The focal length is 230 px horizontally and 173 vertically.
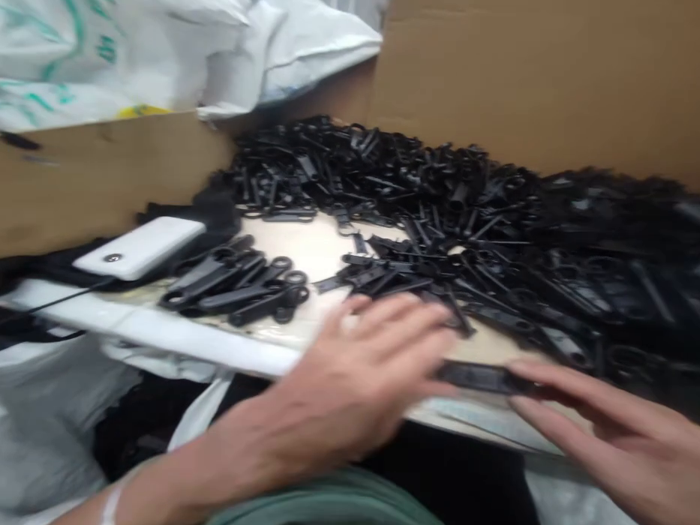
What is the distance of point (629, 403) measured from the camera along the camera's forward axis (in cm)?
13.2

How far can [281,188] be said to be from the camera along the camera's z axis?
46.2 cm

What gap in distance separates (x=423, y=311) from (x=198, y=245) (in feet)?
1.026

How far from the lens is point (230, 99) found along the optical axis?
16.25 inches

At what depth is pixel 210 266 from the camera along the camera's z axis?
0.910ft

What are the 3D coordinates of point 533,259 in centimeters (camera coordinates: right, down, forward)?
(25.9, -0.5, 33.5)

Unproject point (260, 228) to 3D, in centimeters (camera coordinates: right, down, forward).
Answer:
(-15.9, -8.1, 41.5)

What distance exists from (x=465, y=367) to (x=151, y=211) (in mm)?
499

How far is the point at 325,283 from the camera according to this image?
322 millimetres

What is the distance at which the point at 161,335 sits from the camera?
219 mm

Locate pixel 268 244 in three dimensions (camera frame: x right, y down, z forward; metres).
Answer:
(-0.133, -0.039, 0.379)

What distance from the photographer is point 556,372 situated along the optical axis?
0.501 ft

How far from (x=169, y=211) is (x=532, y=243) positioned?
0.613 meters

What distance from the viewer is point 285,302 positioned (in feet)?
0.906

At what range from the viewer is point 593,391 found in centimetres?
14.1
